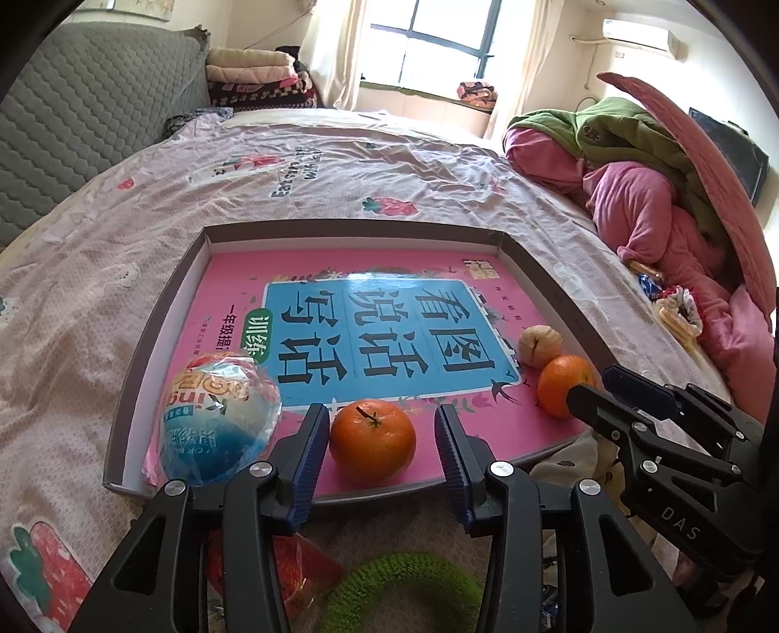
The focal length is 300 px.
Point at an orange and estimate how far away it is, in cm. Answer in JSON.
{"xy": [373, 441], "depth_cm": 11.2}
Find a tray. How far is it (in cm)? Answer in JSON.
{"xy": [146, 351], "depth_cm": 13.1}
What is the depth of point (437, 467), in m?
0.138
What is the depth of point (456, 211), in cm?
39.4
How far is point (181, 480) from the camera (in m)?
0.064
